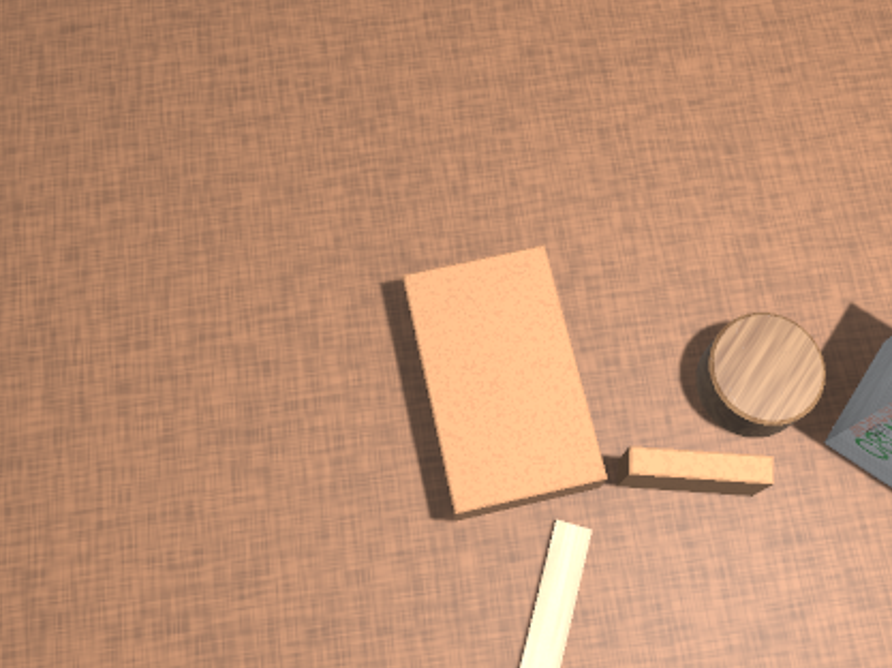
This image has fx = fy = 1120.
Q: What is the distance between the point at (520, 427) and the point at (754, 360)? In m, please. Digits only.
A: 0.089
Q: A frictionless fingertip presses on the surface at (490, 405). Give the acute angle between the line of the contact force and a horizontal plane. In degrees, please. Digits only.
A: 90
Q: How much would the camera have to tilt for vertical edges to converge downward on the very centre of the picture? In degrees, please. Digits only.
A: 16
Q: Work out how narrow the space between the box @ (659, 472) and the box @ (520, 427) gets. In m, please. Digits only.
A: 0.007
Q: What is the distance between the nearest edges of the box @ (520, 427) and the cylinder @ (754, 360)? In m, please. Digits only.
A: 0.046
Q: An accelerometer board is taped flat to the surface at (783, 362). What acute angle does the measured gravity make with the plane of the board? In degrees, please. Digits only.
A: 90
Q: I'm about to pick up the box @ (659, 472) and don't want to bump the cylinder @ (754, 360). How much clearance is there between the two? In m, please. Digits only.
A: 0.012
